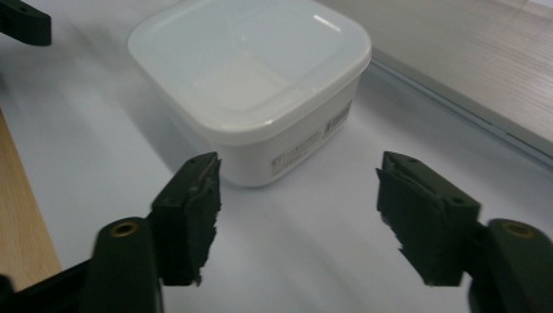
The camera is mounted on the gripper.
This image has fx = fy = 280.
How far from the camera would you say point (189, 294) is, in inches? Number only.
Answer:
5.8
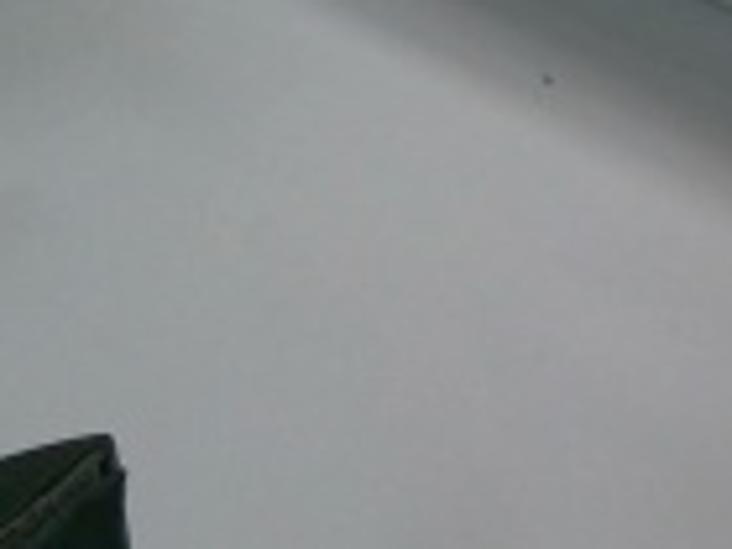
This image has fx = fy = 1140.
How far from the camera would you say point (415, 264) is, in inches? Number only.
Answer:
9.6
